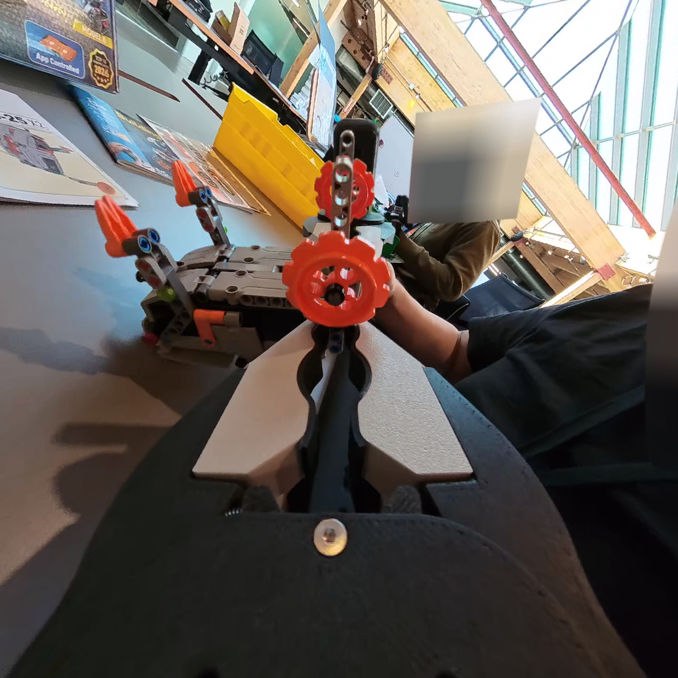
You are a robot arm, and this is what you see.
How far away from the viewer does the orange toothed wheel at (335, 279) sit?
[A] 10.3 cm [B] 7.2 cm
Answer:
A
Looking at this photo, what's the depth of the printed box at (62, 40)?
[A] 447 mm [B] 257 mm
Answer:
B
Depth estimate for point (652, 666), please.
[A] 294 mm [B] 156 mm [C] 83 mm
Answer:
B
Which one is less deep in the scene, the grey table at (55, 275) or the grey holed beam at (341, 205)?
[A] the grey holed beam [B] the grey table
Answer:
A
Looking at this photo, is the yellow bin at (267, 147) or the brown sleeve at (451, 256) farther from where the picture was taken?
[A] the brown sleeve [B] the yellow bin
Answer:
A
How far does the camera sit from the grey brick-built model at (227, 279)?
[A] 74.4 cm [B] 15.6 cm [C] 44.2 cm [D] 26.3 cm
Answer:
B
